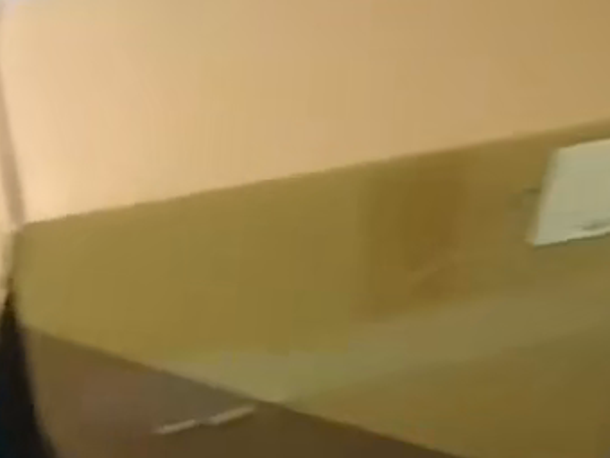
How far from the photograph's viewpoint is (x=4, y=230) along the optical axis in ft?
1.443

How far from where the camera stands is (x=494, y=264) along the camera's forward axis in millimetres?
548

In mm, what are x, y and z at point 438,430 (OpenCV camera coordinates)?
(72, 115, 637)

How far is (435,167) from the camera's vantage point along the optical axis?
47.9 centimetres

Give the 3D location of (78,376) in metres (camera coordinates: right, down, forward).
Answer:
(-0.112, 0.073, 0.513)

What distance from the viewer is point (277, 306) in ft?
1.641

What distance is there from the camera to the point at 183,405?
54.8 cm

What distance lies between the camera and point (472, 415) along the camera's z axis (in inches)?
25.16

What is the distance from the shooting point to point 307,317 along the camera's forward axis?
51.7 cm

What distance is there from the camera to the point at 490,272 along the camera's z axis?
0.552m

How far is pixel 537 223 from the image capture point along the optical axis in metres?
0.548
